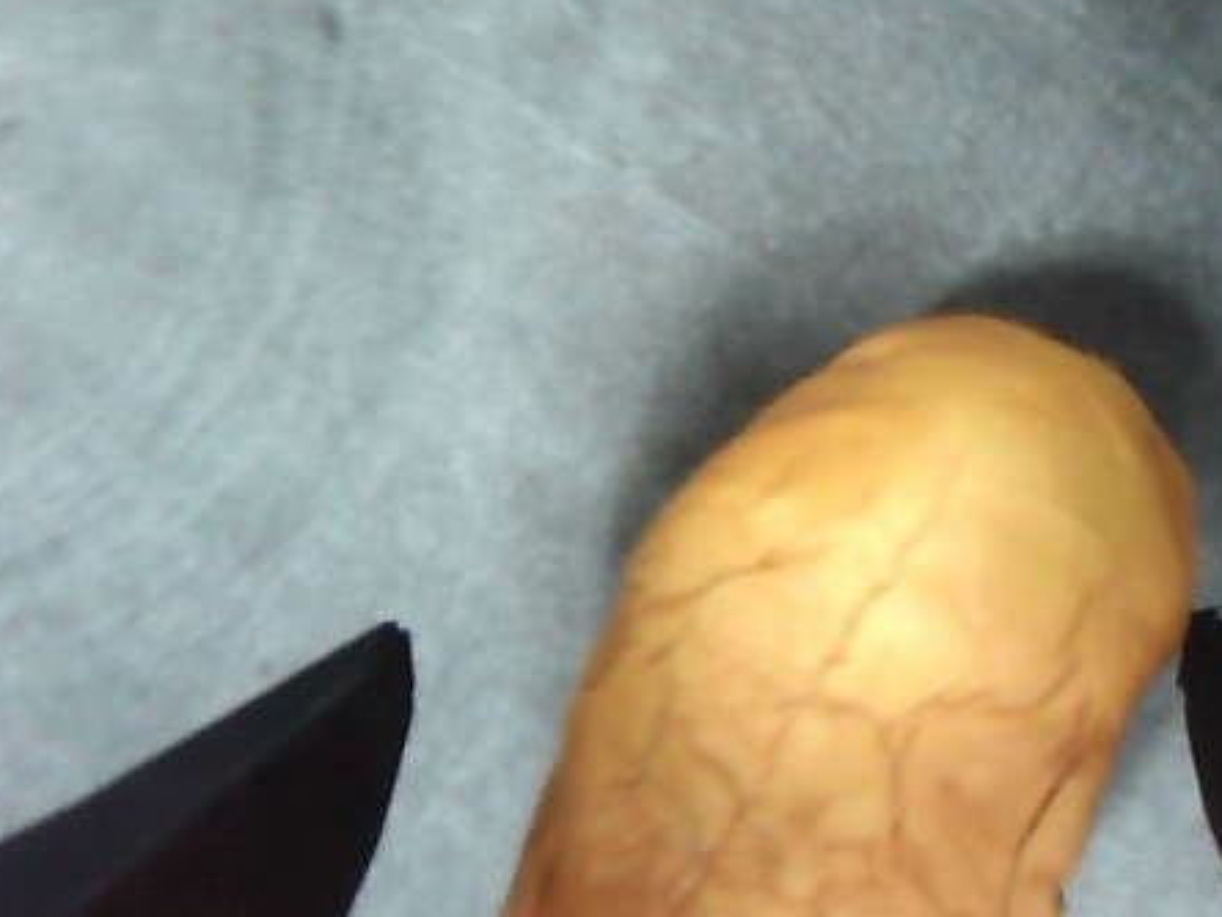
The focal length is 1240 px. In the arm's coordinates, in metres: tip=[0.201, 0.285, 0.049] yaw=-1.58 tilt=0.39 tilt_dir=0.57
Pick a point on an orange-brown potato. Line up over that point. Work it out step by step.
Orange-brown potato: at (857, 670)
Going straight down, the gripper lands at: (805, 660)
Error right in the picture ≈ 0.008 m
Error up in the picture ≈ 0.005 m
Picture right, in the arm's axes = (cos(yaw), sin(yaw)) = (cos(-1.58), sin(-1.58)) = (-0.009, -1.000)
Picture up, in the arm's axes = (-sin(yaw), cos(yaw)) = (1.000, -0.009)
Move = error right · picture right + error up · picture up = 0.008 · (-0.009, -1.000) + 0.005 · (1.000, -0.009) = (0.005, -0.008) m
New position = tip + move = (0.201, 0.285) + (0.005, -0.008) = (0.206, 0.277) m
Length of the move = √(0.005² + (-0.008)²) = 0.009 m
Lined up before moving (within 0.02 m)? 0.009 < 0.02, so yes
